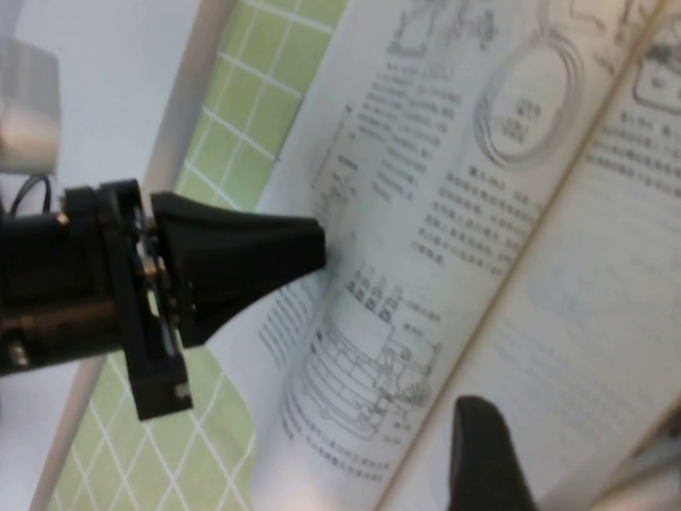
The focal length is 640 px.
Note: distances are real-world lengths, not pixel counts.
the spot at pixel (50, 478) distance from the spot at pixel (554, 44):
54.1 centimetres
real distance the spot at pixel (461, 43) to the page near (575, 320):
10.9 centimetres
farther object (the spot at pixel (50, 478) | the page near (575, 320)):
the spot at pixel (50, 478)
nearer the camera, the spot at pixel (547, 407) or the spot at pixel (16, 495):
the spot at pixel (547, 407)
